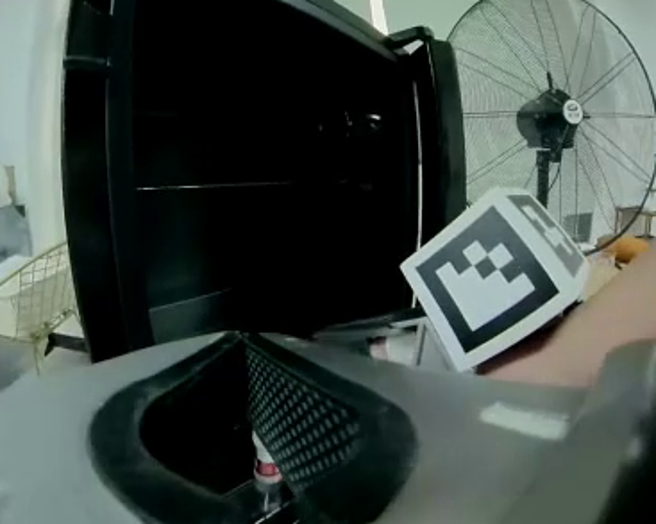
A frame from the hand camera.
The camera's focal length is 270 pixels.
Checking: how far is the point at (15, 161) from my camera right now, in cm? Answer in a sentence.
The depth of the point at (15, 161) is 63.9 centimeters.
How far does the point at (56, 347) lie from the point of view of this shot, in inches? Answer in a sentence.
The camera sees the point at (56, 347) at a depth of 38.5 inches.
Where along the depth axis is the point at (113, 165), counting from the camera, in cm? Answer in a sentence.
Along the camera's viewing axis, the point at (113, 165) is 9.1 centimeters out.
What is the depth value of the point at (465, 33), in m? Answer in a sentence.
From the lens, the point at (465, 33) is about 0.615 meters away.
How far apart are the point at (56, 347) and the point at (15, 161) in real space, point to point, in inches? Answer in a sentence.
The direct distance between the point at (56, 347) and the point at (15, 161) works out to 40.4 inches.
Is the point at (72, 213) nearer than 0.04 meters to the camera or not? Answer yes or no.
No
